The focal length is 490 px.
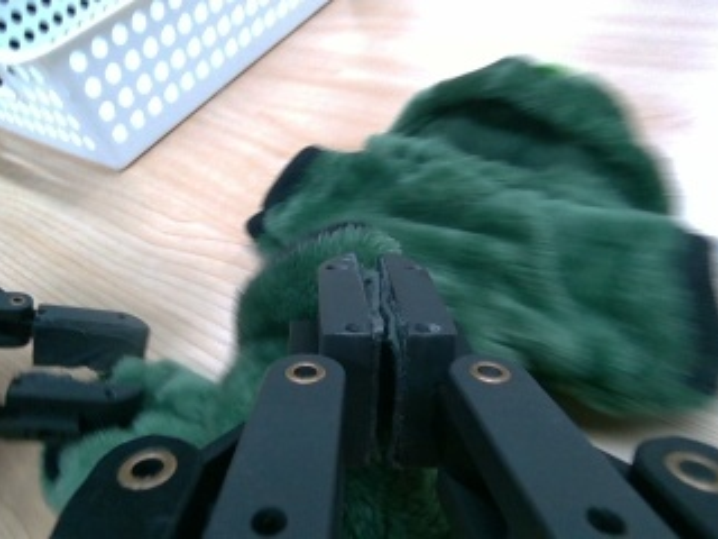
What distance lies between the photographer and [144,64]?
0.939ft

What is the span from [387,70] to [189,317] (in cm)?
21.0

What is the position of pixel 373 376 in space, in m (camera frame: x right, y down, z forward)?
(0.002, 0.018, 0.080)

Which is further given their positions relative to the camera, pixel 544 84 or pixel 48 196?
pixel 48 196

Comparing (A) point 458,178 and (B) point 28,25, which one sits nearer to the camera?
(A) point 458,178

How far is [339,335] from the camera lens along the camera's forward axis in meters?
0.08

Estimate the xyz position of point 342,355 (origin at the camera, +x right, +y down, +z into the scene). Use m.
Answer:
(-0.003, 0.014, 0.078)

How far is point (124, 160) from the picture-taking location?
29.8 cm

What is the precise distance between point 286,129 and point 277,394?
0.847 ft

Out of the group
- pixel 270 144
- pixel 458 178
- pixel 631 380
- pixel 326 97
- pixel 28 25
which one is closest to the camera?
pixel 631 380

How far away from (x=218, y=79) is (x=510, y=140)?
0.717 ft

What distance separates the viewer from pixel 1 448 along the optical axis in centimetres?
18.7

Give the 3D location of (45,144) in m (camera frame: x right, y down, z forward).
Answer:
(-0.229, -0.091, 0.340)

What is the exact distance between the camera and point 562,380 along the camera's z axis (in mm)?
150

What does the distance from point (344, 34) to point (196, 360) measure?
279 millimetres

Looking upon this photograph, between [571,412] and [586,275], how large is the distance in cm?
4.5

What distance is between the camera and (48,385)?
13.8 centimetres

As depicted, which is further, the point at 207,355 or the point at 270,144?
the point at 270,144

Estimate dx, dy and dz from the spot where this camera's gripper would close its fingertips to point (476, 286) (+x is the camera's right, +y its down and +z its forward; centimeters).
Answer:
(3.8, -0.3, 5.4)

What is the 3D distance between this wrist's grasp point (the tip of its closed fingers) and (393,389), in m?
0.03

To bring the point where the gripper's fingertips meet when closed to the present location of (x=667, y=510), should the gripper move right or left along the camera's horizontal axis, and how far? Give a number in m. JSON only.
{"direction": "right", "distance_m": 0.032}

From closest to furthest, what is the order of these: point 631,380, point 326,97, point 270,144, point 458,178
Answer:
point 631,380, point 458,178, point 270,144, point 326,97

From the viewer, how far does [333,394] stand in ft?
0.22

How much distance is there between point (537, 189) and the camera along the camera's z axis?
194mm

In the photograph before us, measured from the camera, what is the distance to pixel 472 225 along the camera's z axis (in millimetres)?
183

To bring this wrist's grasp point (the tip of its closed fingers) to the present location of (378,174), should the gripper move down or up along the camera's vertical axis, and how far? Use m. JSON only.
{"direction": "up", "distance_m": 0.049}

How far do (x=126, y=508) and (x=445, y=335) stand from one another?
0.05 metres
